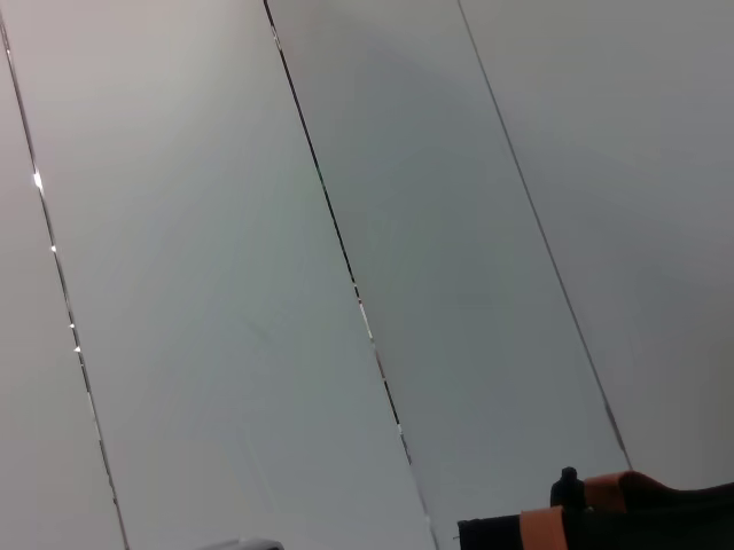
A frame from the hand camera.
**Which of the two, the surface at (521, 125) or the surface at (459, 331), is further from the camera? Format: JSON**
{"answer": "surface at (459, 331)"}

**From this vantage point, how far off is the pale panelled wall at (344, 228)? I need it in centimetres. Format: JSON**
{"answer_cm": 101.5}

